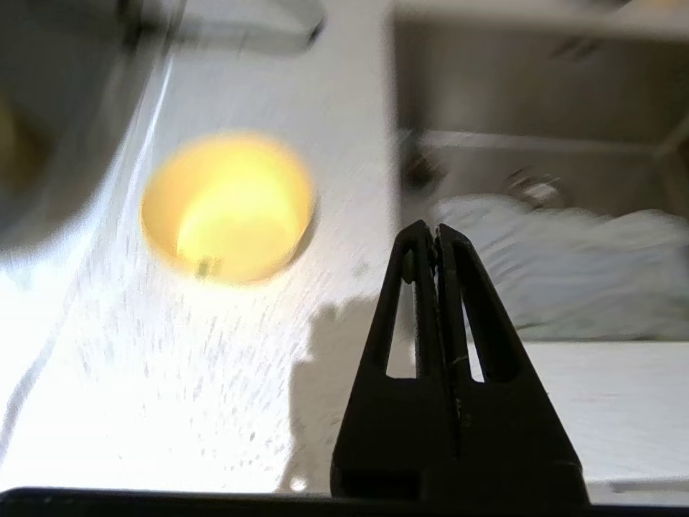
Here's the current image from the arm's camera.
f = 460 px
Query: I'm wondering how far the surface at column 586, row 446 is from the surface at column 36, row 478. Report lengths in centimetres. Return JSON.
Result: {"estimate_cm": 35.3}
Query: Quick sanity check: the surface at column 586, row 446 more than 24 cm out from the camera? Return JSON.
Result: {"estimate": true}
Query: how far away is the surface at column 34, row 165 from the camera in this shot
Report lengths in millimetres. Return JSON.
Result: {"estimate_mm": 410}
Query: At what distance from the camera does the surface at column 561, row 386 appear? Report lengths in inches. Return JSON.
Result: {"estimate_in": 12.9}
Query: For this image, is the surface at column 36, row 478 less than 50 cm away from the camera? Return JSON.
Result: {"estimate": true}
